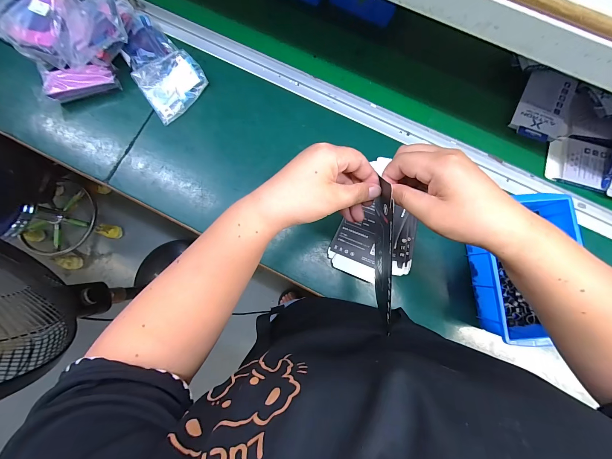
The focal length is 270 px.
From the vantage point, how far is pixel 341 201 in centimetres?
24.3

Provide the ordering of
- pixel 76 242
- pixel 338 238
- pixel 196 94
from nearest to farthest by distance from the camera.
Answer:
pixel 338 238, pixel 196 94, pixel 76 242

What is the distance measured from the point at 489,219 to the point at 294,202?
152 millimetres

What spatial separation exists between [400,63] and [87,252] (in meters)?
1.352

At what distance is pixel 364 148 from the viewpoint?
0.483 metres

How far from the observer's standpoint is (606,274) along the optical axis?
0.204m

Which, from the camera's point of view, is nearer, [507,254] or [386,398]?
[386,398]

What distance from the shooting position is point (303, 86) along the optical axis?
473 mm

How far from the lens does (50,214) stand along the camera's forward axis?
3.115ft

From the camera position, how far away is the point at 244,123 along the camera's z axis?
1.498ft

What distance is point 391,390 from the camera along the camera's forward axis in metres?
0.158

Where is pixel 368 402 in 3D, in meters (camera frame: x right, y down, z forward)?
(0.035, 0.099, 0.151)

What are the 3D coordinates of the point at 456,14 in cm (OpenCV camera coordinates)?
(16.0, -23.0, 28.3)

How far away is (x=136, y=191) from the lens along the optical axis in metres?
0.434

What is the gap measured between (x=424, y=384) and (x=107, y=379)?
0.691 feet

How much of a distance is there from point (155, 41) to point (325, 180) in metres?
0.458

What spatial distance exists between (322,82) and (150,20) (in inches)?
12.72

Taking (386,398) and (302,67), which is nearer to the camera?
(386,398)

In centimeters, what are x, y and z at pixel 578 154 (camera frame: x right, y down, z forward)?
(45.8, -12.6, 44.5)

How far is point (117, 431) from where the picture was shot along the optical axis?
0.152m

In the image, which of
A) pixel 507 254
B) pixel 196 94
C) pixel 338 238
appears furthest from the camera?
pixel 196 94

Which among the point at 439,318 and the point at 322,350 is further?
the point at 439,318

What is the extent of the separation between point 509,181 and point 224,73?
0.528 m
